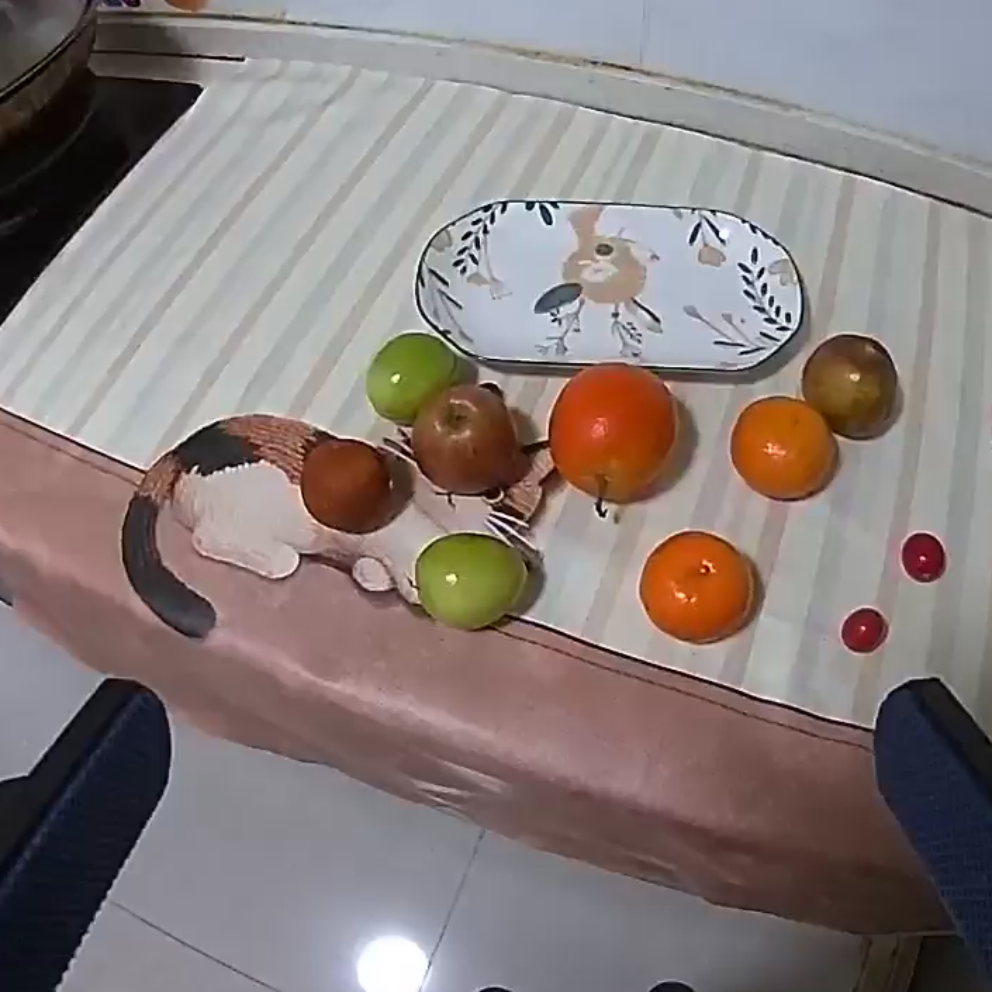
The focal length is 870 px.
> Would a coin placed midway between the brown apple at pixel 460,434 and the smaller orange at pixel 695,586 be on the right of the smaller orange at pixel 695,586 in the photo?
No
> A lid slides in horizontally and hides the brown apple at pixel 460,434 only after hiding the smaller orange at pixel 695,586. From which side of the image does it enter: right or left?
Right
